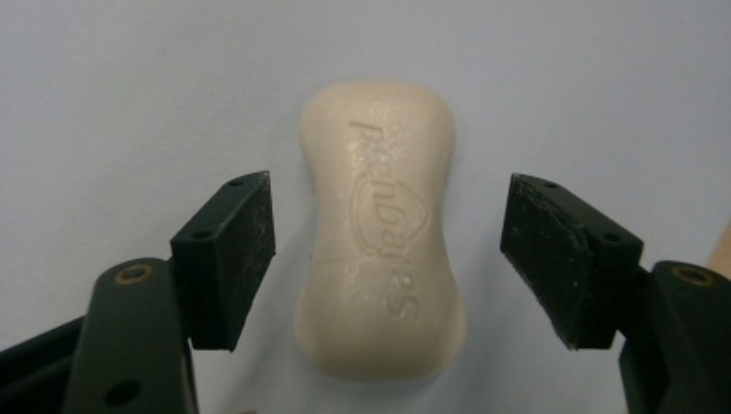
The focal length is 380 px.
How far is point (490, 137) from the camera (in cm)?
14.9
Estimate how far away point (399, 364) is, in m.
0.106
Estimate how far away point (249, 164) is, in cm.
14.1
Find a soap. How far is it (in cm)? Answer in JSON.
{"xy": [380, 314], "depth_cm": 10.4}
